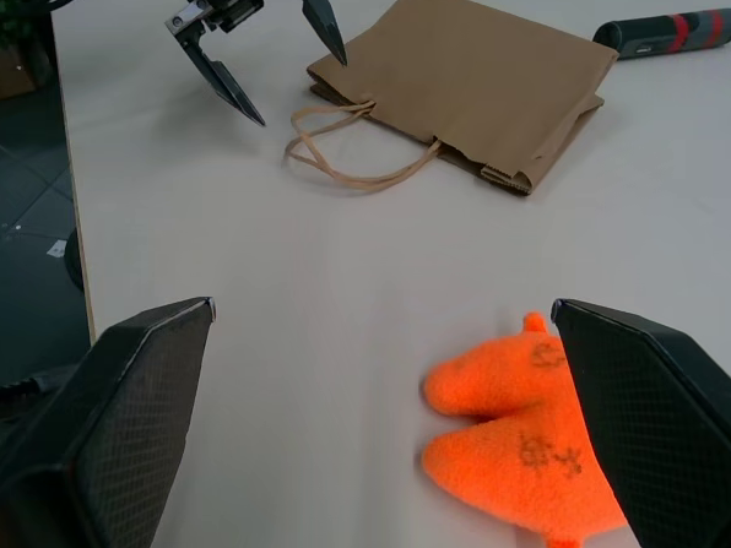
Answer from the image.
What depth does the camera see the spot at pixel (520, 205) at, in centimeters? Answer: 31.9 centimeters.
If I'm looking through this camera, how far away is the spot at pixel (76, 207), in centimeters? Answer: 31.7 centimeters.
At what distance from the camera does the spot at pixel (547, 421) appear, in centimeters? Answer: 18.3 centimeters.
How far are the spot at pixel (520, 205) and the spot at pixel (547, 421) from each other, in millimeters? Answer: 172 millimeters.
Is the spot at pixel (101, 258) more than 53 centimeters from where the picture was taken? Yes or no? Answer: No.
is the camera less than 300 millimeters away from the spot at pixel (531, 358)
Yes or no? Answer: Yes.
